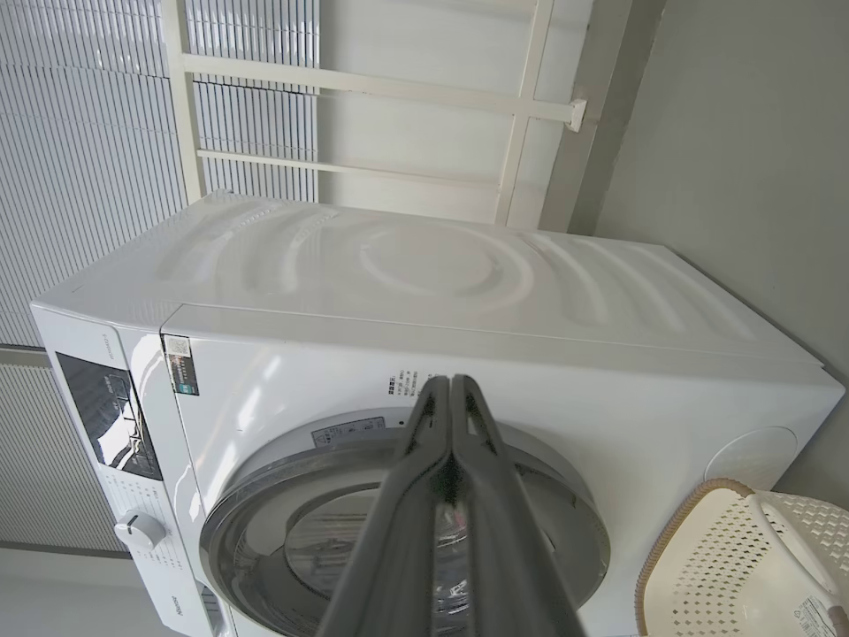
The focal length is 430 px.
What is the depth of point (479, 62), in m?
1.151
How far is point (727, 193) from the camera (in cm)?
69.4
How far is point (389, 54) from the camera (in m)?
1.145
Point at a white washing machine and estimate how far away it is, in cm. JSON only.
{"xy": [250, 339], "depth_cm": 39.9}
